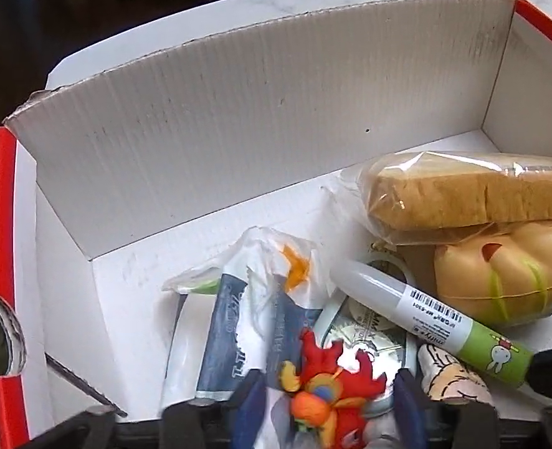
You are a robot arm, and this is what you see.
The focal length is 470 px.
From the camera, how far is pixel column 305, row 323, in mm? 197 mm
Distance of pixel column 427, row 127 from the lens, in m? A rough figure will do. 0.29 m
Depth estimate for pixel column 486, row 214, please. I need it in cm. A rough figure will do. 19 cm
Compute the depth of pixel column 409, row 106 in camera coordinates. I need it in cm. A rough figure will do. 27 cm
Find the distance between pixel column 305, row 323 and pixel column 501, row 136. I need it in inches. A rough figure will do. 8 in
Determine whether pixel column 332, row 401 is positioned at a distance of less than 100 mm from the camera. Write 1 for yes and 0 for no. 0
